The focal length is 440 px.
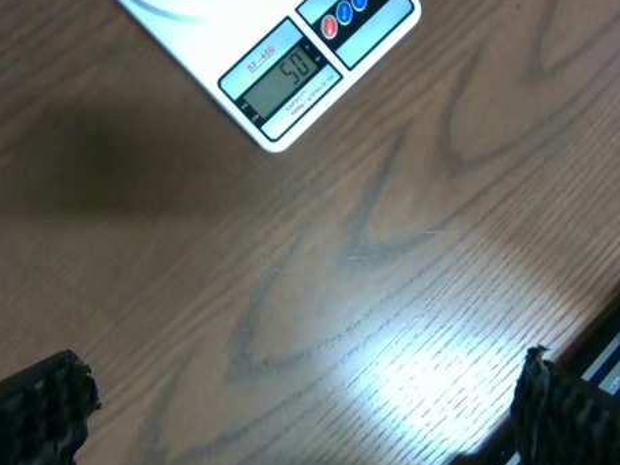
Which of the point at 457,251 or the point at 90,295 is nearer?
the point at 90,295

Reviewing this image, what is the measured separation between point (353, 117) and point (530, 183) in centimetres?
14.0

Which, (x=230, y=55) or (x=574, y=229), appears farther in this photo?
(x=574, y=229)

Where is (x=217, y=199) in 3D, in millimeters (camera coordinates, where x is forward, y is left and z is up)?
(308, 65, 23)

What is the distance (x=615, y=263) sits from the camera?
32.8 centimetres

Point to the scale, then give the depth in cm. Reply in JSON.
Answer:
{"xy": [360, 32], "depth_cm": 30.4}

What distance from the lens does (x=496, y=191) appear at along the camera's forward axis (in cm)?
32.4

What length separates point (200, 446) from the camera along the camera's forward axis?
30.1 cm

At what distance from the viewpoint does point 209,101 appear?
311 mm

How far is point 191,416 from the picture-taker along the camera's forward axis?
30.1cm

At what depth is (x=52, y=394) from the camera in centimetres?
8.1

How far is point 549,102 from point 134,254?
32.2 cm

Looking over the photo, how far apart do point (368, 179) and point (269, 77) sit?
0.098 meters

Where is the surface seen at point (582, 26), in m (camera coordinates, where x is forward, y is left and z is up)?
(0.334, -0.208, 0.157)

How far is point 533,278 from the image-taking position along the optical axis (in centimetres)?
32.3

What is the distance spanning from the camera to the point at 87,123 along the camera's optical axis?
304 millimetres

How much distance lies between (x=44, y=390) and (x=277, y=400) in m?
0.245
